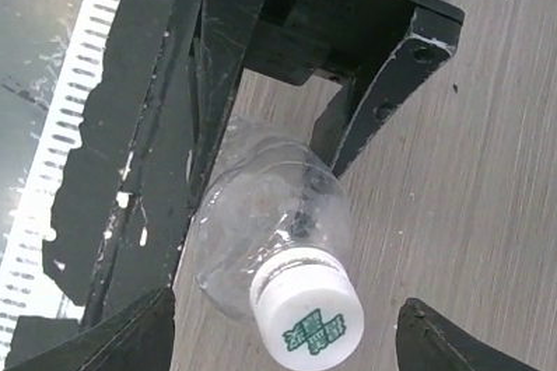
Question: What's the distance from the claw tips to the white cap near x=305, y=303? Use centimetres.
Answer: Roughly 0.7 cm.

